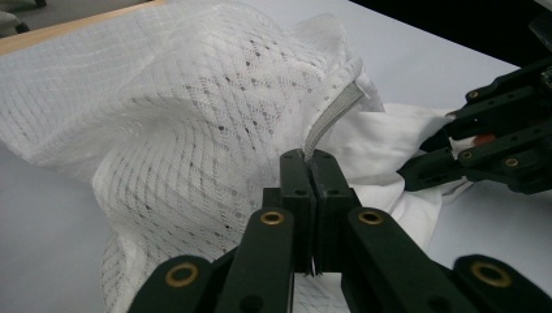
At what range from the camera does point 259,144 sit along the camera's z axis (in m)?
0.146

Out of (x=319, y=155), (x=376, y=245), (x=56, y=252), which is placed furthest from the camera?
(x=56, y=252)

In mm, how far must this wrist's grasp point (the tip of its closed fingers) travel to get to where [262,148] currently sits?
39

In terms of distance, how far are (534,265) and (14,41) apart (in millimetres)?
508

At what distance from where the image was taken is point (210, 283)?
5.7 cm

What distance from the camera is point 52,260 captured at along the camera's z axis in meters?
0.160

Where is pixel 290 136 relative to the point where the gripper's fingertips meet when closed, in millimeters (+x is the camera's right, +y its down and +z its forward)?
(-2, -18, 33)

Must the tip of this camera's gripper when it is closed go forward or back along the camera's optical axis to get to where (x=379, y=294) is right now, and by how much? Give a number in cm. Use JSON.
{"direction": "back", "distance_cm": 5.9}

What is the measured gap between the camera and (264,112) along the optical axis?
14.8 cm

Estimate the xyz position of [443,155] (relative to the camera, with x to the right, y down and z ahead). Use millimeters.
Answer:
(98, -1, 166)

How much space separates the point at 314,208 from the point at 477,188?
0.626ft

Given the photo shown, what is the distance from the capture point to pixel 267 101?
149mm

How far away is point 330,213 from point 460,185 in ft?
0.569

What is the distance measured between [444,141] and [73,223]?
0.786 feet

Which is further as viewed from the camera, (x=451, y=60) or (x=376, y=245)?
(x=451, y=60)

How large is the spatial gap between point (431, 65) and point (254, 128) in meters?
0.274

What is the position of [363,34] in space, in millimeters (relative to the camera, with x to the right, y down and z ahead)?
(112, -156, 359)

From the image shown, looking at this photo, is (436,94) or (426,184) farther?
(436,94)

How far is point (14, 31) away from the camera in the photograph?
135.4 centimetres

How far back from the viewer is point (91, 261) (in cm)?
16.0

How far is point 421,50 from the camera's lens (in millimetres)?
343

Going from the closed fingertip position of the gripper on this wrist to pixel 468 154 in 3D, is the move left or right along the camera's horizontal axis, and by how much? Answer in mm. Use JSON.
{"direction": "right", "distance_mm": 97}

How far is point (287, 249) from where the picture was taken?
0.061m

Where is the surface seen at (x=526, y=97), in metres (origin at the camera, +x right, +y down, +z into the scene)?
(0.146, -0.035, 0.163)

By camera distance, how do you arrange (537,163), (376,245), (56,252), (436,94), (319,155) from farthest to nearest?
(436,94), (56,252), (537,163), (319,155), (376,245)

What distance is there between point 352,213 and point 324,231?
0.034ft
